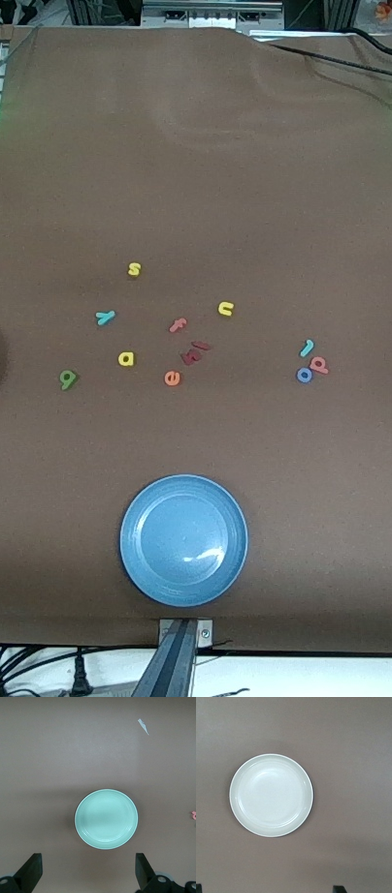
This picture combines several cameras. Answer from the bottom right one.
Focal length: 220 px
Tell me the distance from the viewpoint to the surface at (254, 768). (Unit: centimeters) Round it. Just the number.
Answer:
53
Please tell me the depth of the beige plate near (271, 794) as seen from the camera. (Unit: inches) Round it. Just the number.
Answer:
22
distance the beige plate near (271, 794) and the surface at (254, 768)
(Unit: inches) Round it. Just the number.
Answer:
3
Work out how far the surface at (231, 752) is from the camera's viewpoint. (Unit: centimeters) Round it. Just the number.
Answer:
54
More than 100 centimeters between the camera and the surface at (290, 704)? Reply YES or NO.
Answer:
NO
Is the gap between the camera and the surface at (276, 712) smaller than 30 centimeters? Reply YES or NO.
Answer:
NO
